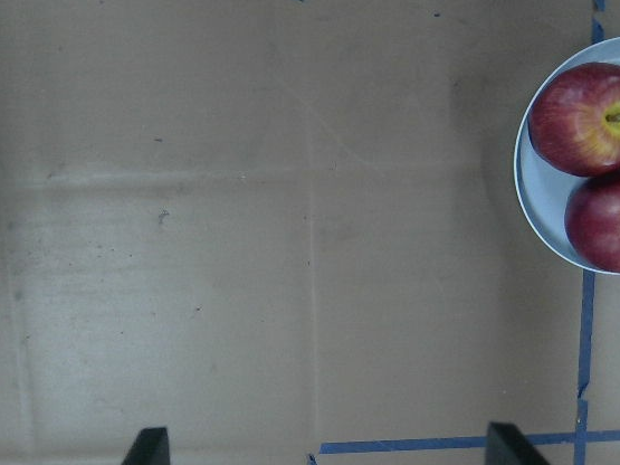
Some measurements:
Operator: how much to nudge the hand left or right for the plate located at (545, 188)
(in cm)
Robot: 19.4 right
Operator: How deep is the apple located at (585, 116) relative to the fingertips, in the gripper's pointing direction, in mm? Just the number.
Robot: 198
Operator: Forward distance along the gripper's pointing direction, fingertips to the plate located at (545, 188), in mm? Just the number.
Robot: 259
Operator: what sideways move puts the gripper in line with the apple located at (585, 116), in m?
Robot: 0.189 right
